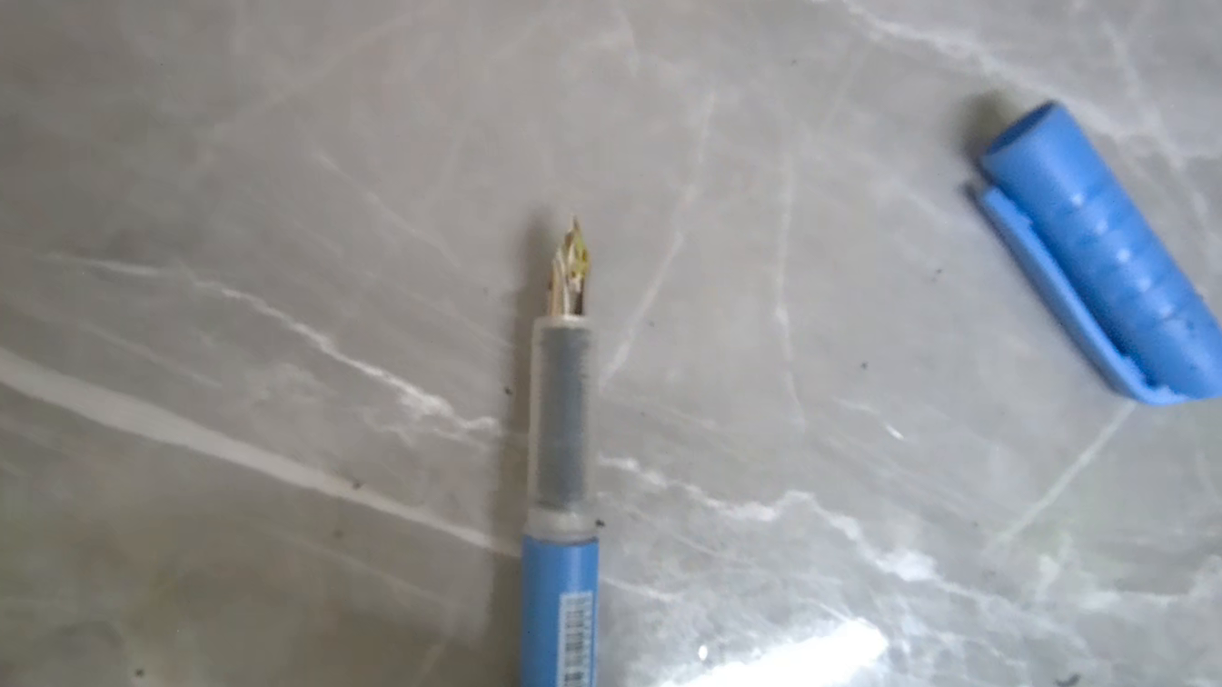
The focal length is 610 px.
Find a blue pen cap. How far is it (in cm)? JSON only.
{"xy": [1097, 263], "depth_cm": 10.4}
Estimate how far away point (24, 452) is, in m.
0.09
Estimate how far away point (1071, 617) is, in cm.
11.5
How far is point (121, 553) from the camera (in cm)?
9.1
